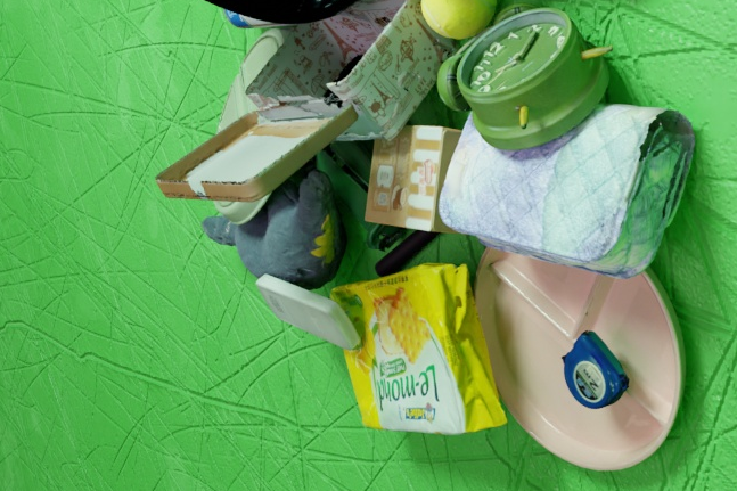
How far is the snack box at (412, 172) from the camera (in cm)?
96.5
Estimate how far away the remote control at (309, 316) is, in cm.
110.3
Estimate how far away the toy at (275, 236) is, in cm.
117.6
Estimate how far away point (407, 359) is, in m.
0.996
